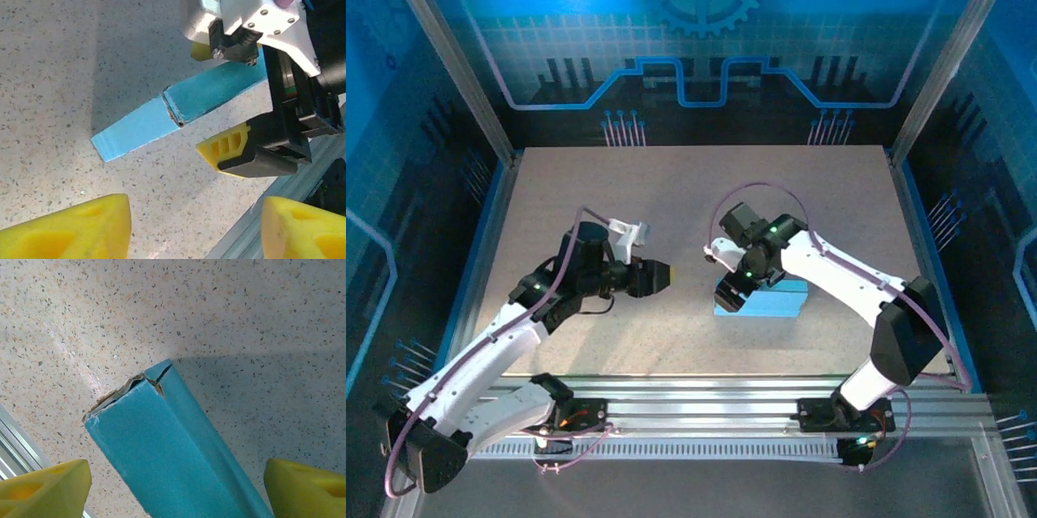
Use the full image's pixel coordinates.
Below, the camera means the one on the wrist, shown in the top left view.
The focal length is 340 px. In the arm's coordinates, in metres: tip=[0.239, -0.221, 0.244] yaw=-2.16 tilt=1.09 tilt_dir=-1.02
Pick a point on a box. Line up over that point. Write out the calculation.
Box: at (141, 128)
Where the gripper would land: (9, 238)
Gap right in the picture ≈ 0.059 m
Gap up in the picture ≈ 0.079 m
Picture right, in the arm's axes = (cos(yaw), sin(yaw)) = (cos(-2.16), sin(-2.16)) = (-0.556, -0.831)
Picture up, in the arm's axes = (-sin(yaw), cos(yaw)) = (0.831, -0.556)
Move = gap right · picture right + gap up · picture up = 0.059 · (-0.556, -0.831) + 0.079 · (0.831, -0.556) = (0.033, -0.093) m
New position = tip + move = (0.239, -0.221) + (0.033, -0.093) = (0.272, -0.314) m
Distance to move = √(0.033² + (-0.093)²) = 0.099 m
Already lined up (within 0.02 m)? 0.099 ≥ 0.02, so no
